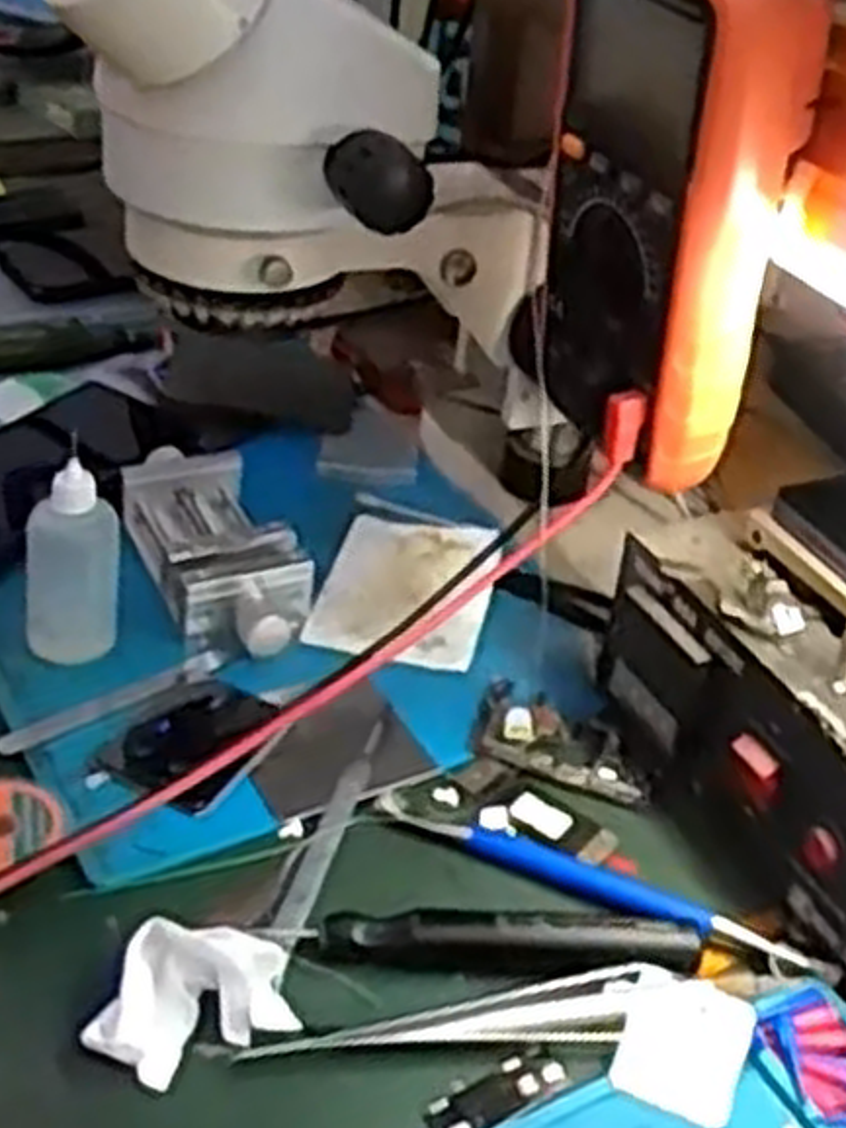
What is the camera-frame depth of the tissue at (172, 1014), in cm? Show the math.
Edge pixels: (81, 1031), (301, 1029)
True span across the line of sight: about 6.6 cm
Span in pixels = sqrt((301 - 81)^2 + (1031 - 1029)^2) = 220 px
Focal length: about 1420 px
Distance = focal length * true span / span in pixels = 1420 * 6.6 / 220 = 42.6 cm
